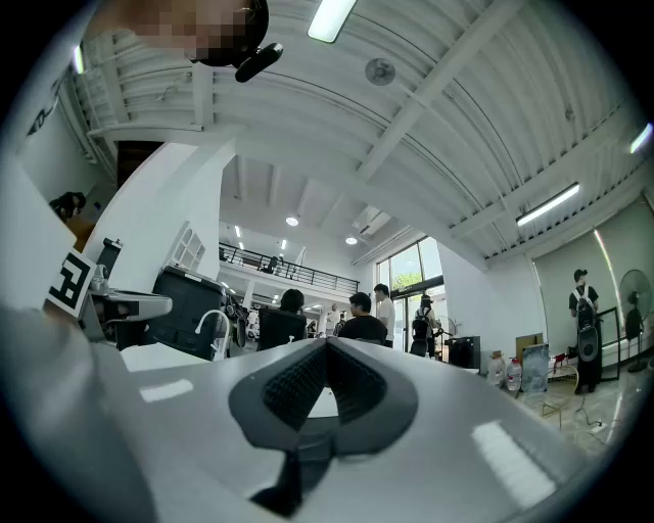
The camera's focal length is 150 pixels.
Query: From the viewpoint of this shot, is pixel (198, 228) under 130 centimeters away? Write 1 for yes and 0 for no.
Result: 0
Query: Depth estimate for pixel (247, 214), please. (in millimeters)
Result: 6368 millimeters
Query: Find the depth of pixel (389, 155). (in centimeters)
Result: 143.7 centimeters
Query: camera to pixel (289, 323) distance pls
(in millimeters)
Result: 1326 millimeters
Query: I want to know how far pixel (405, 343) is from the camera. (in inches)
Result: 192.7 inches
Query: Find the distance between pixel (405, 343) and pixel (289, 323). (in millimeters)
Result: 5384 millimeters
